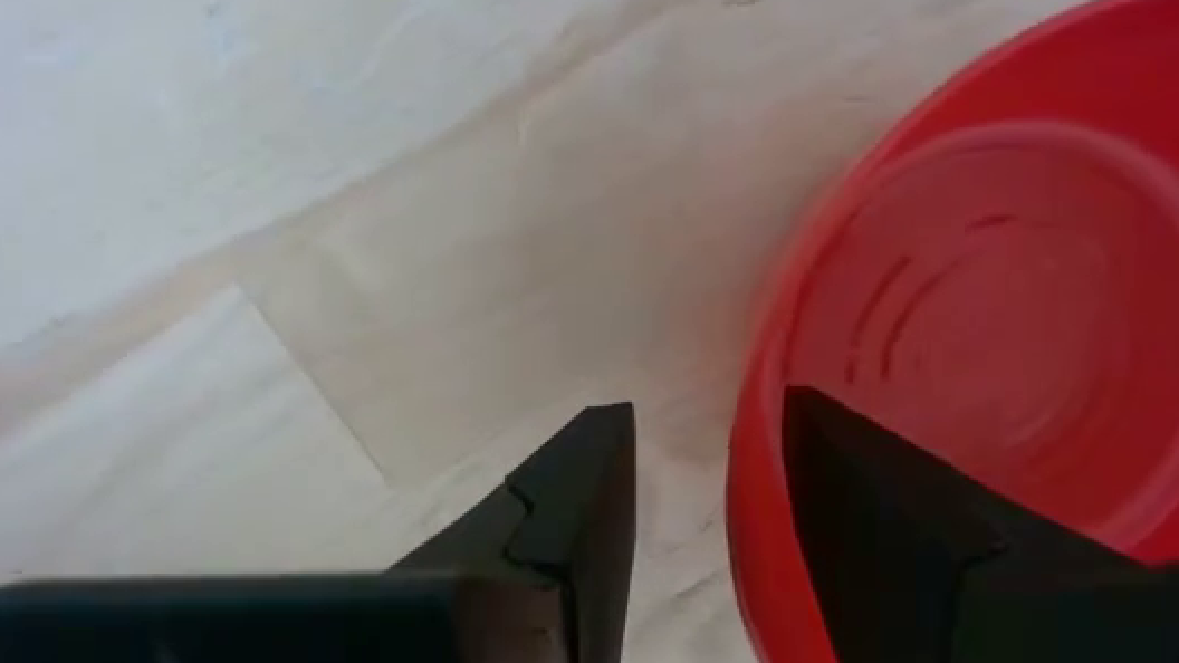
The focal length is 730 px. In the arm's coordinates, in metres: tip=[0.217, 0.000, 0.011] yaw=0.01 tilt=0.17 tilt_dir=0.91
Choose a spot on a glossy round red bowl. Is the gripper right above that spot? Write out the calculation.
Glossy round red bowl: at (1168, 85)
Going straight down, the gripper lands at: (684, 375)
Error right in the picture ≈ 0.071 m
Error up in the picture ≈ 0.048 m
Picture right, in the arm's axes = (cos(yaw), sin(yaw)) = (cos(0.01), sin(0.01)) = (1.000, 0.010)
Picture up, in the arm's axes = (-sin(yaw), cos(yaw)) = (-0.010, 1.000)
Move = error right · picture right + error up · picture up = 0.071 · (1.000, 0.010) + 0.048 · (-0.010, 1.000) = (0.071, 0.049) m
Target = tip + move = (0.217, 0.000) + (0.071, 0.049) = (0.288, 0.049) m
Length of the move = √(0.071² + 0.049²) = 0.086 m
Lined up (within 0.02 m)? 0.086 ≥ 0.02, so no
